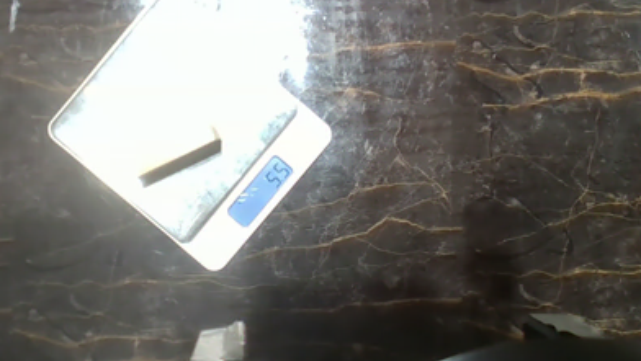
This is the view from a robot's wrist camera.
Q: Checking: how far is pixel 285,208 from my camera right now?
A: 42.5 centimeters
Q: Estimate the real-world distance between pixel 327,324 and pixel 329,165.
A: 9.1 centimeters
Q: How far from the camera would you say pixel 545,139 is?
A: 43.7 centimeters
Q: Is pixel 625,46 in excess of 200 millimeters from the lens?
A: yes
